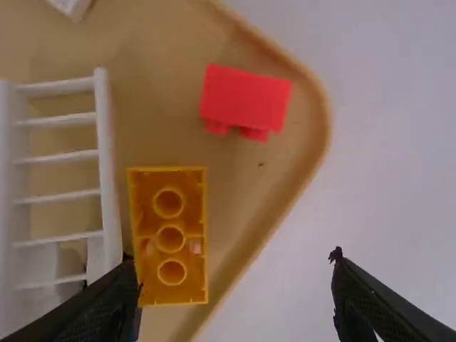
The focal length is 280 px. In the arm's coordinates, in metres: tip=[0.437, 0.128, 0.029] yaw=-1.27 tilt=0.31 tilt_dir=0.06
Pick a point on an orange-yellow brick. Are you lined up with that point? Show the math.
Orange-yellow brick: at (170, 235)
Where the gripper would land: (227, 224)
Offset right in the image ~ -0.026 m
Offset up in the image ~ 0.003 m
Image right, in the arm's axes = (cos(yaw), sin(yaw)) = (cos(-1.27), sin(-1.27)) = (0.296, -0.955)
Image up, in the arm's axes = (-sin(yaw), cos(yaw)) = (0.955, 0.296)
Move = offset right * image right + offset up * image up = -0.026 * (0.296, -0.955) + 0.003 * (0.955, 0.296) = (-0.005, 0.026) m
Goal = tip + move = (0.437, 0.128) + (-0.005, 0.026) = (0.432, 0.154) m
Length of the move = sqrt((-0.005)**2 + 0.026**2) = 0.026 m
Lined up (within 0.02 m)? 0.026 >= 0.02, so no
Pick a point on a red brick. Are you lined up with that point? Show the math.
Red brick: at (246, 99)
Where the gripper would land: (227, 224)
Offset right in the image ~ 0.006 m
Offset up in the image ~ 0.060 m
Image right, in the arm's axes = (cos(yaw), sin(yaw)) = (cos(-1.27), sin(-1.27)) = (0.296, -0.955)
Image up, in the arm's axes = (-sin(yaw), cos(yaw)) = (0.955, 0.296)
Move = offset right * image right + offset up * image up = 0.006 * (0.296, -0.955) + 0.060 * (0.955, 0.296) = (0.059, 0.012) m
Goal = tip + move = (0.437, 0.128) + (0.059, 0.012) = (0.496, 0.140) m
Length of the move = sqrt(0.059**2 + 0.012**2) = 0.060 m
Lined up (within 0.02 m)? 0.060 >= 0.02, so no
